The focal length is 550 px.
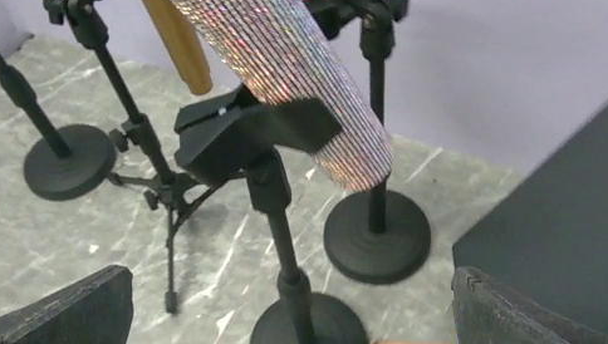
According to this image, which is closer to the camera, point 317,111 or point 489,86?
point 317,111

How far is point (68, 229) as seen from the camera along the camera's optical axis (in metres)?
0.611

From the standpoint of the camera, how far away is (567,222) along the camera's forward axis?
14.54 inches

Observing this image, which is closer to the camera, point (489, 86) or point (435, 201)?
point (489, 86)

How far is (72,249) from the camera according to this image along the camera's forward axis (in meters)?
0.594

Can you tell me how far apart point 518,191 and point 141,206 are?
0.404 m

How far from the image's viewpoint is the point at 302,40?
0.216 metres

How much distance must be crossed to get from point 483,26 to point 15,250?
1.765 ft

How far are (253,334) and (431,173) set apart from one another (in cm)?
26.4

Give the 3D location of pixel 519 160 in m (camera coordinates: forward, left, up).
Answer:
(0.592, -0.234, 0.012)

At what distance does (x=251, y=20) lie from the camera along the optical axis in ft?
0.666

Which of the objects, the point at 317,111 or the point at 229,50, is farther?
the point at 317,111

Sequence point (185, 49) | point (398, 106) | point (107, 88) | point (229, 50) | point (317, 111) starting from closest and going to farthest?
1. point (229, 50)
2. point (317, 111)
3. point (185, 49)
4. point (398, 106)
5. point (107, 88)

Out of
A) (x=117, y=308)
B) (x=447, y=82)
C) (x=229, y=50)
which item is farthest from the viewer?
(x=447, y=82)

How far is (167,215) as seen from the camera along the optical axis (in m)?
0.561

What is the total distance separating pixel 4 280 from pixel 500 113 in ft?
1.814

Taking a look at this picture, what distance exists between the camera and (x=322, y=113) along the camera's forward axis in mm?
236

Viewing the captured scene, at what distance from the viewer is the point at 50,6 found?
38.9cm

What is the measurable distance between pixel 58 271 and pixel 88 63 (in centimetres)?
33.5

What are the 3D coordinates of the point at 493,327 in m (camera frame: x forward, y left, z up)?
(0.111, -0.039, -0.032)

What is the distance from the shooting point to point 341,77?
23.7cm

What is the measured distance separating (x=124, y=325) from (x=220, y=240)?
44.2cm

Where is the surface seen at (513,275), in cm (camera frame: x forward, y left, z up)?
(41.2, -16.1, -8.0)
